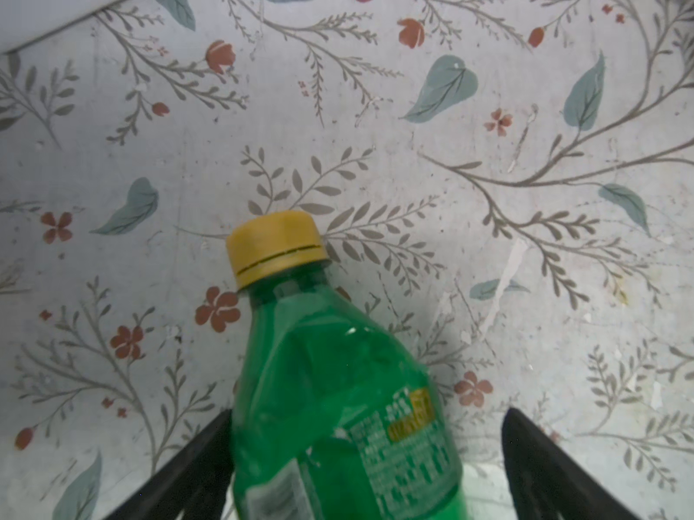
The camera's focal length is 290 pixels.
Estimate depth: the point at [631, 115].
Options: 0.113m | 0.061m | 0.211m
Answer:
0.113m
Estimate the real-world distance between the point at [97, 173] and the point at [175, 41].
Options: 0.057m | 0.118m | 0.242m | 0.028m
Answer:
0.057m
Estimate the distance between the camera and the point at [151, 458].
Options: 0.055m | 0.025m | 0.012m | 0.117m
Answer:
0.117m
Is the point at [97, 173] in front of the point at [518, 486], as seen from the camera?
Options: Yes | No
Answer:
No
